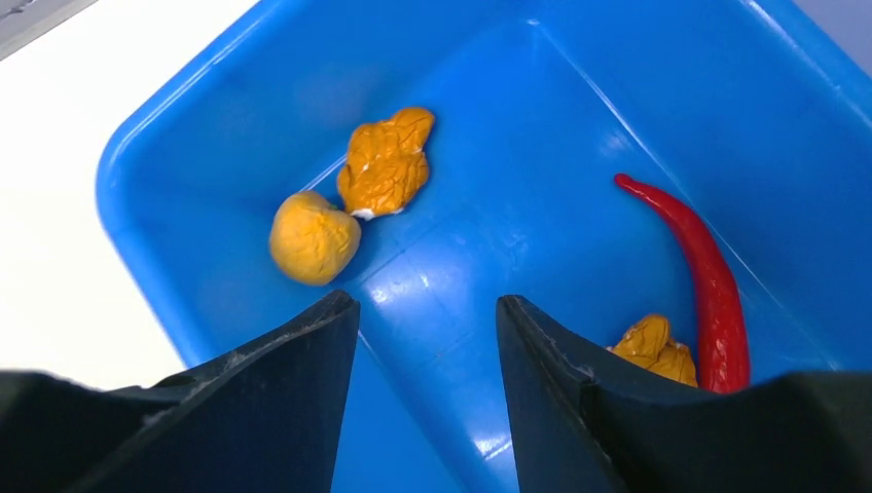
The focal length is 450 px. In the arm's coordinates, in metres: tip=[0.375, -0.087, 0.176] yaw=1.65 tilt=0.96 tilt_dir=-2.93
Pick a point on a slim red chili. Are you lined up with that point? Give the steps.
Slim red chili: pixel (725, 365)
Spot straight below the gripper: (473, 289)
Offset right in the image ≈ 0.148 m
Offset up in the image ≈ -0.042 m
Image right, in the arm's axes = (cos(yaw), sin(yaw)) = (cos(1.65), sin(1.65)) = (-0.079, 0.997)
Image up, in the arm's axes = (-sin(yaw), cos(yaw)) = (-0.997, -0.079)
Move = offset right · image right + offset up · image up = 0.148 · (-0.079, 0.997) + (-0.042) · (-0.997, -0.079) = (0.030, 0.151) m
Goal = tip + move = (0.375, -0.087) + (0.030, 0.151) = (0.405, 0.064) m
Length of the move = √(0.030² + 0.151²) = 0.154 m
Lined up (within 0.02 m)? 0.154 ≥ 0.02, so no
